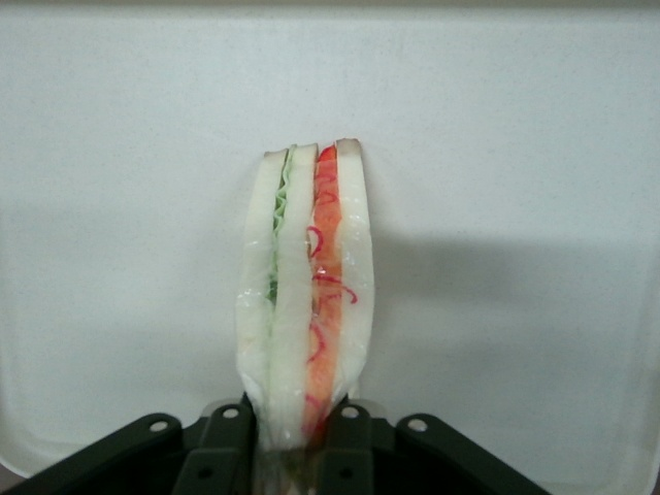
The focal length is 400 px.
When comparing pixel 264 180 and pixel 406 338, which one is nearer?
pixel 264 180

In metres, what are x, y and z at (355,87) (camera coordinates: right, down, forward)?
(0.011, -0.080, 0.192)

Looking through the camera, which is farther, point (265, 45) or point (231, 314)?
point (231, 314)

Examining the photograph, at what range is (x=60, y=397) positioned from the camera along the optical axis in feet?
0.79

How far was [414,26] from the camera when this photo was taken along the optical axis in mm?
185

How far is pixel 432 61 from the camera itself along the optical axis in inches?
7.39

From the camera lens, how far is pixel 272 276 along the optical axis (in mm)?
152

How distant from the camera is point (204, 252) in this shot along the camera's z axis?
0.21 m

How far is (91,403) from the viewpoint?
0.24 metres

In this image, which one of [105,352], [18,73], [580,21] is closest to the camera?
[580,21]

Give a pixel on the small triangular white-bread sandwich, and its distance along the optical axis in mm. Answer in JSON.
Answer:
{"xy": [305, 299], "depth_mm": 145}

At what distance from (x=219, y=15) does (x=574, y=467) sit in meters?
0.31

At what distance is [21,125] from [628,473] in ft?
1.25

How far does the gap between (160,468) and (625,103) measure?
0.773 feet

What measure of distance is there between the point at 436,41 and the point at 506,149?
6.1 cm

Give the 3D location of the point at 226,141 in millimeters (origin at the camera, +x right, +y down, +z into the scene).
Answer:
(-54, -56, 202)

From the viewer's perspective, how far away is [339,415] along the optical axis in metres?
0.12

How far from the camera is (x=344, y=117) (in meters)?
0.20
